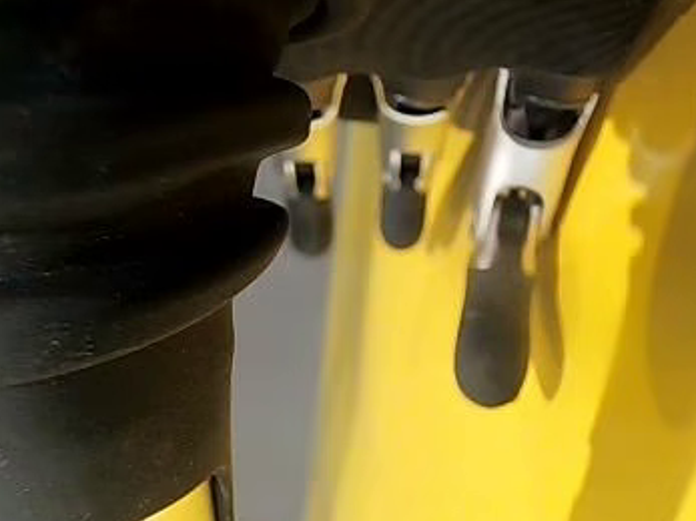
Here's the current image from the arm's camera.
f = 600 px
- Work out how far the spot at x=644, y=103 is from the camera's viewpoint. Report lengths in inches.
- Around 5.2 inches.
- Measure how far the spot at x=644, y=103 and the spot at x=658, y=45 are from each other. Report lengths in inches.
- Roughly 0.4 inches.
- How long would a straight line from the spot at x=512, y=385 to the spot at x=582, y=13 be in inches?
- My estimate is 3.2 inches.
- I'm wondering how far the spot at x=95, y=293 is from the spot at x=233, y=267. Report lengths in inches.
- Best guess: 0.6 inches.
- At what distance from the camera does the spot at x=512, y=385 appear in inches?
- Roughly 5.5 inches.
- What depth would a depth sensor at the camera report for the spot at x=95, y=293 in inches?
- Estimated at 2.3 inches.
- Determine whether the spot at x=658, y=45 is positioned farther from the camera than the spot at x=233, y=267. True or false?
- True
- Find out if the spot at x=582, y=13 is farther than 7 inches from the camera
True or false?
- False
